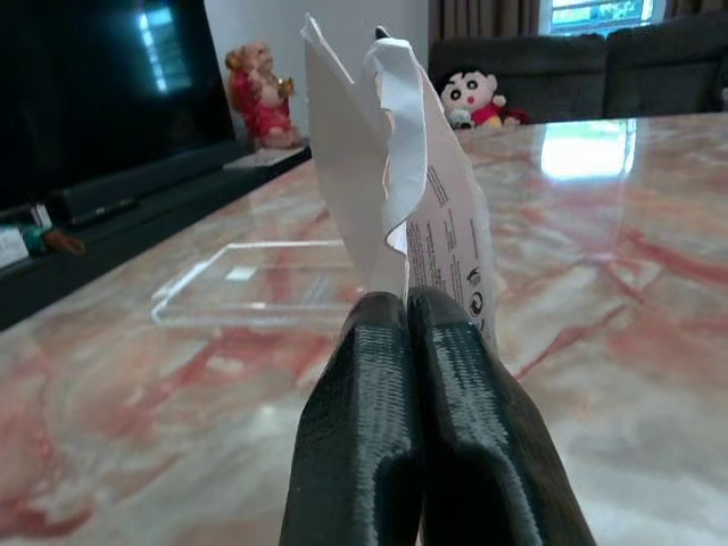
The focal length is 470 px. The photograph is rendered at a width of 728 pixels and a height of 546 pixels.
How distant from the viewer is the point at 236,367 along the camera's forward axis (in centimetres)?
25.4

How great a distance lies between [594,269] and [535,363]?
117 mm

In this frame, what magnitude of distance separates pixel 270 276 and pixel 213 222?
20.6cm

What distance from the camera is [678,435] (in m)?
0.18

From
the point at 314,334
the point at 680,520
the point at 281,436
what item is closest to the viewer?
the point at 680,520

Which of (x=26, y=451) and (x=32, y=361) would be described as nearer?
(x=26, y=451)

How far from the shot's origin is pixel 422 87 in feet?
0.38

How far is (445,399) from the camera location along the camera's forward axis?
61mm

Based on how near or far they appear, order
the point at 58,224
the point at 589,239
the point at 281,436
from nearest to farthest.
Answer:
the point at 281,436 < the point at 589,239 < the point at 58,224

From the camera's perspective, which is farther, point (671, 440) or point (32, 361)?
point (32, 361)

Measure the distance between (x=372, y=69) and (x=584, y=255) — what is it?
0.26 m

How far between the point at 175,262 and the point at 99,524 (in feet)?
0.91

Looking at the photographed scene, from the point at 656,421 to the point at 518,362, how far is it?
0.06 m

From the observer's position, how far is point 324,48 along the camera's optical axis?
13.6 cm

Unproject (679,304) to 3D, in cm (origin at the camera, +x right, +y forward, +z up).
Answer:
(17.8, 26.0, -1.9)

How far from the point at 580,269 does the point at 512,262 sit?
0.149 ft

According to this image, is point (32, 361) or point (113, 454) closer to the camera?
point (113, 454)

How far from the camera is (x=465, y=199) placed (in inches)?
4.96

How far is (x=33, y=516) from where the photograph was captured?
180 mm

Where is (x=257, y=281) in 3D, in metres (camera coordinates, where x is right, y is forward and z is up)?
(-0.083, 0.348, -0.008)

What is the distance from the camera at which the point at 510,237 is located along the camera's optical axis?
374mm

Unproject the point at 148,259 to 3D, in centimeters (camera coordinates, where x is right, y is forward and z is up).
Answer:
(-20.7, 43.5, 1.0)

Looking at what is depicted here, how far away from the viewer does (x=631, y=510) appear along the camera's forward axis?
0.15 m
